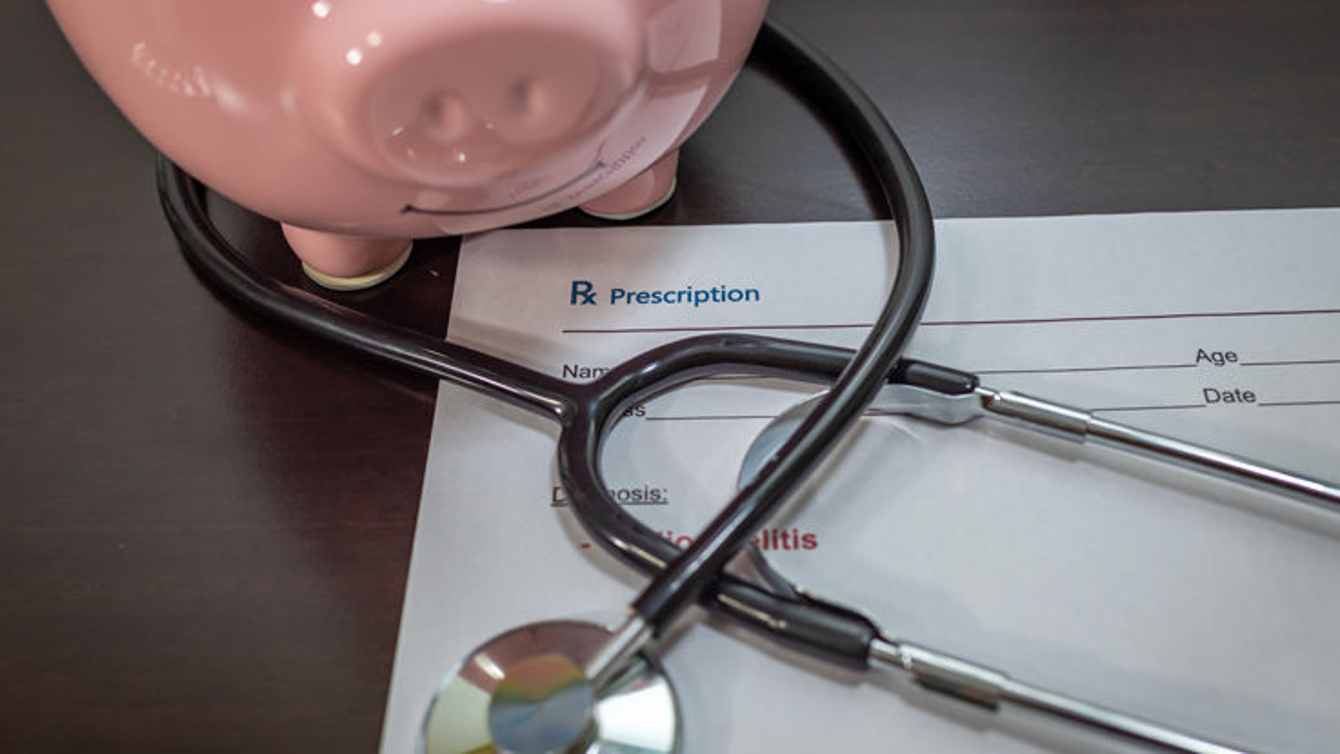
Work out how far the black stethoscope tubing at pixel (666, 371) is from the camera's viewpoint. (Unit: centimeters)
34.3 cm
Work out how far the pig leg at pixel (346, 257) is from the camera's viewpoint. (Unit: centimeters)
36.4 cm
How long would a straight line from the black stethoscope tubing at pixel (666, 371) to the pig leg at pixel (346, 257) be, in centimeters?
8.0 cm
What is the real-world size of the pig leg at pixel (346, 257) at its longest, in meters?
0.026 m
